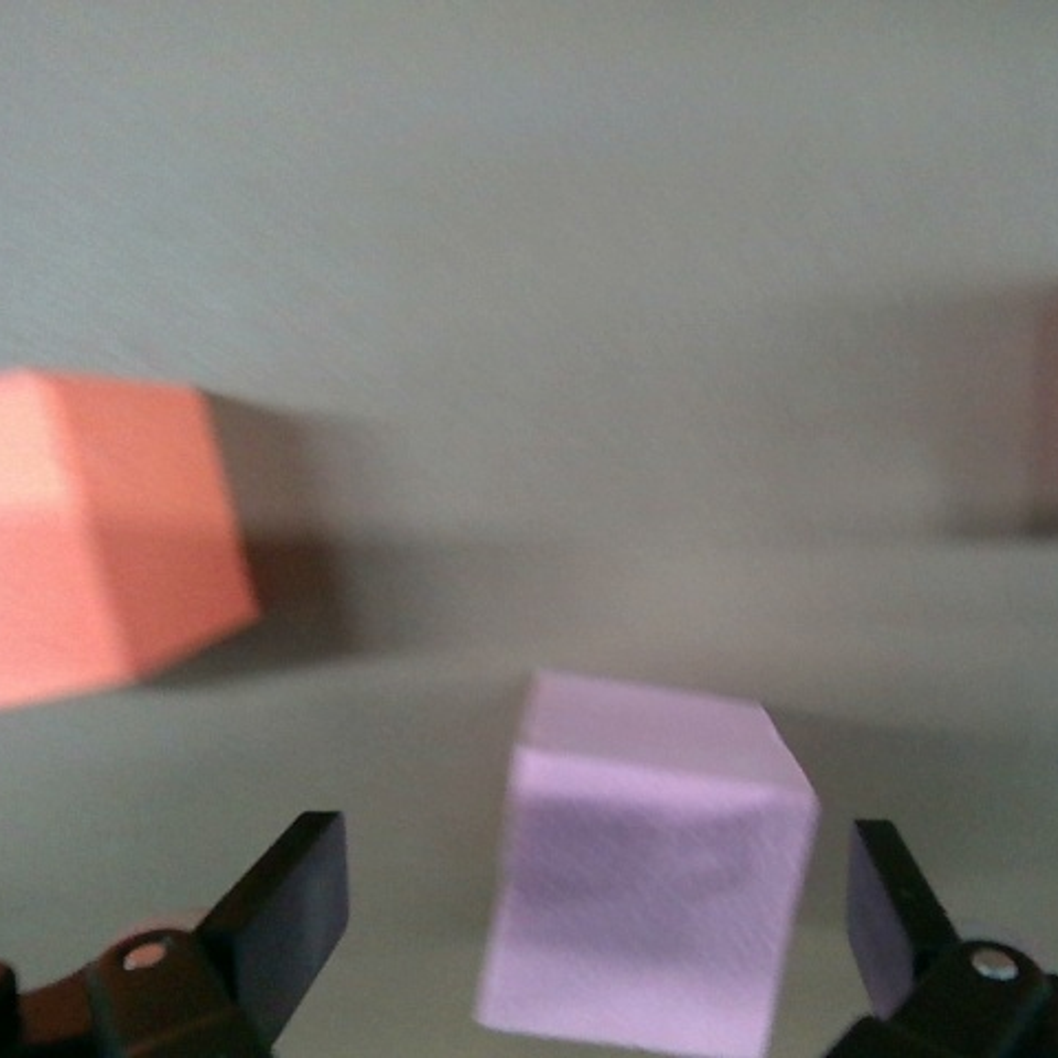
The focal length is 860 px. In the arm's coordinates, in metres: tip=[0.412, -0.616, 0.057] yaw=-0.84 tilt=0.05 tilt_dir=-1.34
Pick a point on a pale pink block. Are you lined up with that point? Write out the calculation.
Pale pink block: at (646, 867)
Going straight down, the gripper lands at: (599, 858)
Offset right in the image: about 0.009 m
Offset up in the image: about -0.002 m
Image right, in the arm's axes = (cos(yaw), sin(yaw)) = (cos(-0.84), sin(-0.84)) = (0.667, -0.745)
Image up, in the arm's axes = (-sin(yaw), cos(yaw)) = (0.745, 0.667)
Move = offset right * image right + offset up * image up = 0.009 * (0.667, -0.745) + (-0.002) * (0.745, 0.667) = (0.005, -0.008) m
Goal = tip + move = (0.412, -0.616) + (0.005, -0.008) = (0.417, -0.624) m
Distance to move = sqrt(0.005^2 + (-0.008)^2) = 0.009 m
Lined up (within 0.02 m)? 0.009 < 0.02, so yes
